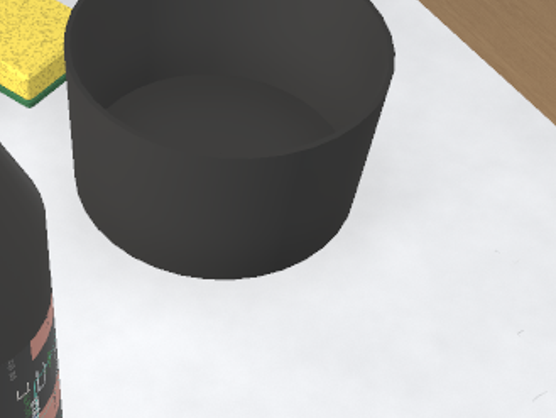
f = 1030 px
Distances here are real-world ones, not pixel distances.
The Euclidean distance from the spot at pixel (122, 110) to the spot at pixel (310, 307) measures 17.6 centimeters.
The spot at pixel (164, 46) has a depth from the camera of 63.2 centimeters.
The spot at pixel (34, 322) and the pot @ (242, 87) are 34.5 centimeters apart.
Along the camera's viewing axis, the pot @ (242, 87) is 65.3 centimeters out.
Seen from the camera, the spot at pixel (122, 110) lies at a depth of 62.8 centimeters.
Going straight from the spot at pixel (452, 300) to the spot at pixel (164, 46) covers 22.9 centimeters.
As for the spot at pixel (34, 322) and the spot at pixel (406, 151), the farther away is the spot at pixel (406, 151).
Looking through the camera, the spot at pixel (452, 300) is about 56.5 centimeters away.
